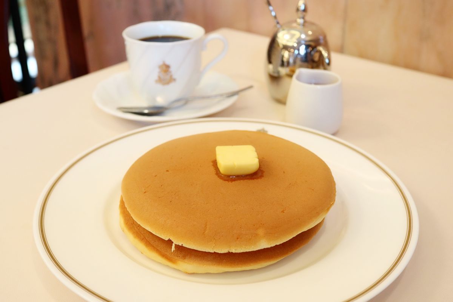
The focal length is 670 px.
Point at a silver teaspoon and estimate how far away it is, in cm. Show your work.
Position in the image: (176, 102)
Edges: (116, 108), (252, 86)
Size in the image = √((252 − 116)² + (108 − 86)²) = 138 px
Actual size ≈ 12.8 cm
Depth = focal length × actual size / size in the image = 670 × 12.8 / 138 = 62.1 cm
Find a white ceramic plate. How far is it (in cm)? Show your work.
Position in the image: (193, 109)
Edges: (94, 99), (237, 97)
Size in the image = √((237 − 94)² + (99 − 97)²) = 143 px
Actual size ≈ 13.9 cm
Depth = focal length × actual size / size in the image = 670 × 13.9 / 143 = 65.1 cm
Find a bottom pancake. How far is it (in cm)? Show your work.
Position in the image: (201, 257)
Edges: (128, 239), (304, 244)
Size in the image = √((304 − 128)² + (244 − 239)²) = 176 px
Actual size ≈ 11.7 cm
Depth = focal length × actual size / size in the image = 670 × 11.7 / 176 = 44.5 cm
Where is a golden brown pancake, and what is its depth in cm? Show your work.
Position in the image: (222, 202)
Edges: (121, 192), (333, 192)
Size in the image = 333 − 121 = 212 px
Actual size ≈ 14.6 cm
Depth = focal length × actual size / size in the image = 670 × 14.6 / 212 = 46.1 cm
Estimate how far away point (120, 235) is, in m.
0.47
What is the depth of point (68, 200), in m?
0.48
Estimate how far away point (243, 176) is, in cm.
47.1
